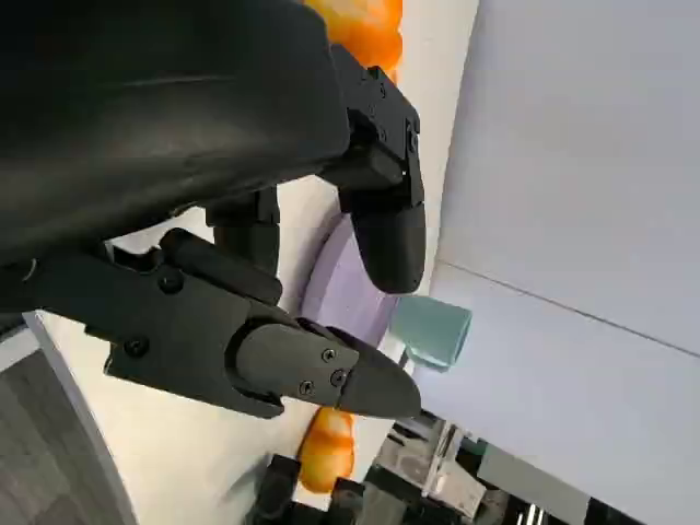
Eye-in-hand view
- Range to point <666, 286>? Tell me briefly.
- About 0.558 m.
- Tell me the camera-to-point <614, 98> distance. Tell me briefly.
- Depth: 0.495 m.
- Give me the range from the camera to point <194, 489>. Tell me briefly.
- About 0.295 m from the camera.
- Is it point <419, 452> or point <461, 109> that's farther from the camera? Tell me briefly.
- Point <419, 452> is the farther one.
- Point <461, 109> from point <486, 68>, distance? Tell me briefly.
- Roughly 0.064 m.
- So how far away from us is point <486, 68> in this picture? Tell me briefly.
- Point <486, 68> sits about 0.560 m away.
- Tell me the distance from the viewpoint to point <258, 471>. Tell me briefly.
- The camera is 0.383 m from point <258, 471>.
